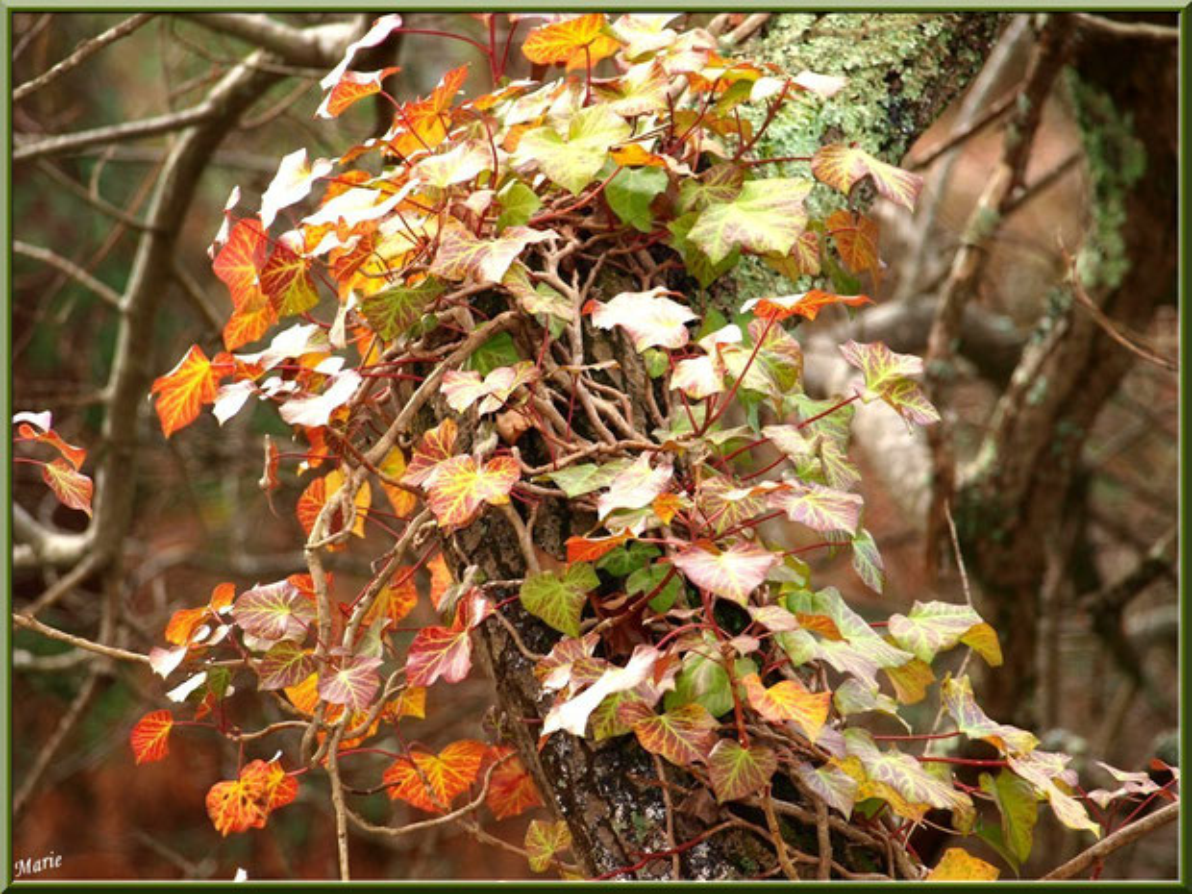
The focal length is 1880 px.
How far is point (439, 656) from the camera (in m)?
0.863
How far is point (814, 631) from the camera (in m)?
0.846
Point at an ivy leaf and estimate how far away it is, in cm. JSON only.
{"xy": [754, 220], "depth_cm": 88.7}
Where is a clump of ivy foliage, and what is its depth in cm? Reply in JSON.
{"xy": [602, 422], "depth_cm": 88.8}
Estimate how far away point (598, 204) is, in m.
0.918
